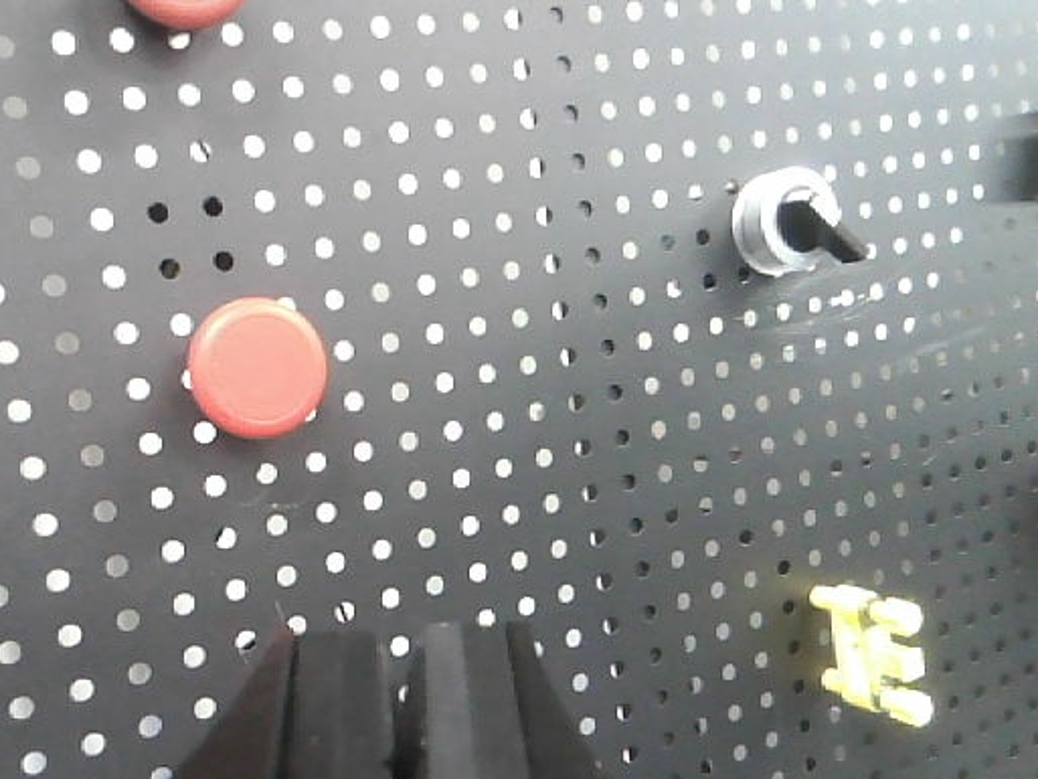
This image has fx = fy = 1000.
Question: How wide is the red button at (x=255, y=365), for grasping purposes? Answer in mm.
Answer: It's about 40 mm across.

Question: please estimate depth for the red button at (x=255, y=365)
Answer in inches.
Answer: About 11.0 in.

